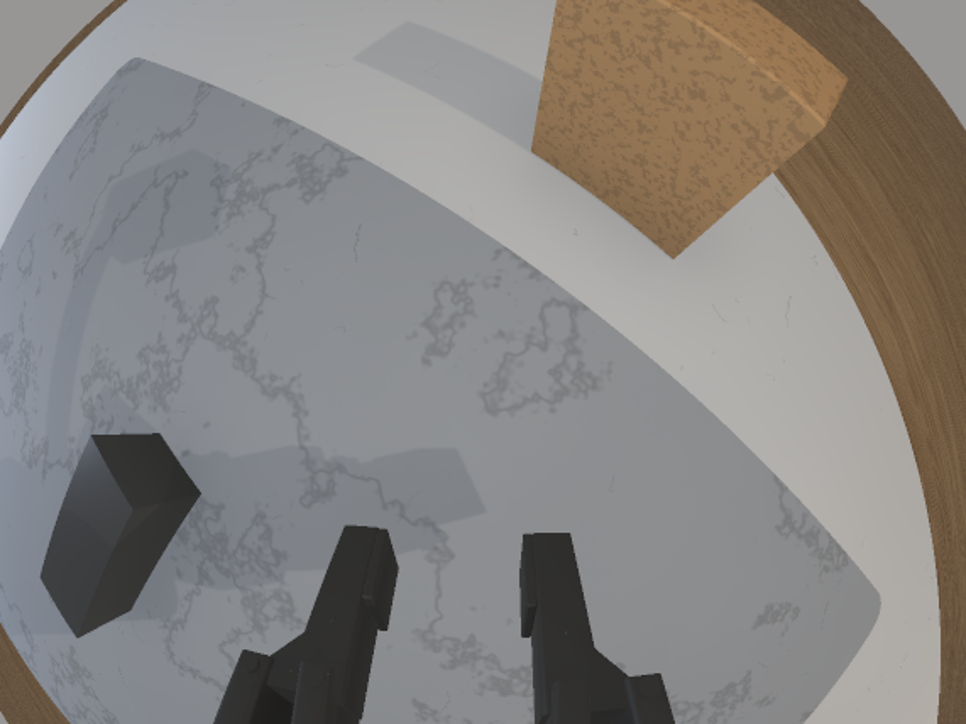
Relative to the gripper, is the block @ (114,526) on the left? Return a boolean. True
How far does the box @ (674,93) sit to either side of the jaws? 5.4 centimeters right.
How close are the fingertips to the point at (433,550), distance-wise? About 3.2 centimeters.
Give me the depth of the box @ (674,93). About 7.2 centimeters.
